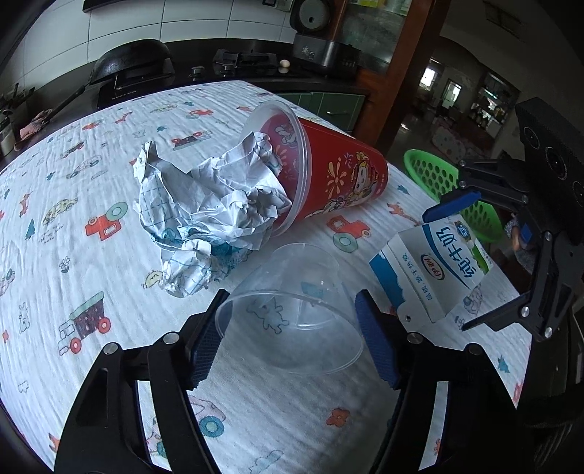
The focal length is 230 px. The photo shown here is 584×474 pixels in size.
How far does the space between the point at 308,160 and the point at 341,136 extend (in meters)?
0.05

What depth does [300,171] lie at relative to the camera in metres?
0.12

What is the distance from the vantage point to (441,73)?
10.424 ft

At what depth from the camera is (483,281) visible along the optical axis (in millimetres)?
185

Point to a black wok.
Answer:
(135, 62)

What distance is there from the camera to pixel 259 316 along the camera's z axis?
12.5cm

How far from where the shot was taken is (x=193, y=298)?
12.1 cm

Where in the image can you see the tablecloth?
[91, 189]

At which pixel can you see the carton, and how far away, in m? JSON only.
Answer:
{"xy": [434, 262], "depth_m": 0.126}

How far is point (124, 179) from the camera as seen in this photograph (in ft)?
0.56

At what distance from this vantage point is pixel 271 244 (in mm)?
159

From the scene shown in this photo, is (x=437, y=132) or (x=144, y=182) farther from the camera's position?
(x=437, y=132)

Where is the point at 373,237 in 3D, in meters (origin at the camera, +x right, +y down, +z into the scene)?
(0.068, 0.002, 0.187)

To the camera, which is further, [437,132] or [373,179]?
[437,132]

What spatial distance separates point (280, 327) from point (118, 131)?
1.106ft

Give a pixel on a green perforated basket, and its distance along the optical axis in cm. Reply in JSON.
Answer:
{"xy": [445, 186], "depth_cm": 46.7}

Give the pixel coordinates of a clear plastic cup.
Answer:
[296,306]

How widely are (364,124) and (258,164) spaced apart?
1.11m

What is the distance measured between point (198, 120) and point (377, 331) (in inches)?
12.73

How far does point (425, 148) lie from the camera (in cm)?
277.4

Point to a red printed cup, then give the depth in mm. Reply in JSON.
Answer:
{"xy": [329, 171], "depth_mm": 128}

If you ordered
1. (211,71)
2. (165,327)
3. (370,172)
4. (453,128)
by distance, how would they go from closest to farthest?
1. (165,327)
2. (370,172)
3. (211,71)
4. (453,128)

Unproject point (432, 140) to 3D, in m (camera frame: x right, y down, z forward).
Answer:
(2.365, -1.627, 3.066)
